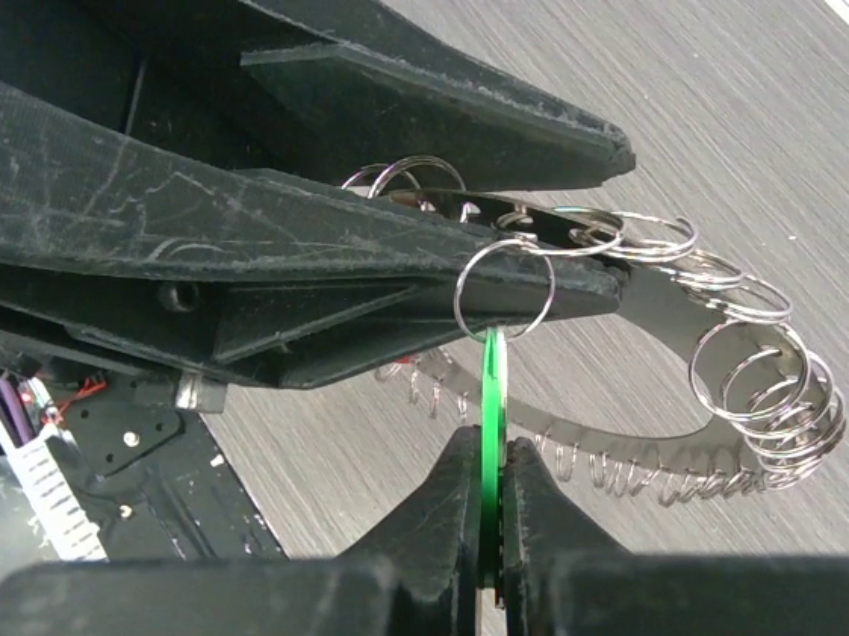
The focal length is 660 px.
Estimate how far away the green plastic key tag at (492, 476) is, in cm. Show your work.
Actual size ≈ 4.5 cm
Edges: (491, 586), (494, 329)
Apparent size = √((494 - 491)² + (586 - 329)²) = 257 px
Distance from the camera = focal length · actual size / apparent size = 660 · 4.5 / 257 = 11.6 cm
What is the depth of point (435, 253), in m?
0.107
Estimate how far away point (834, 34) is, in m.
0.640
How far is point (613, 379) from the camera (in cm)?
52.6
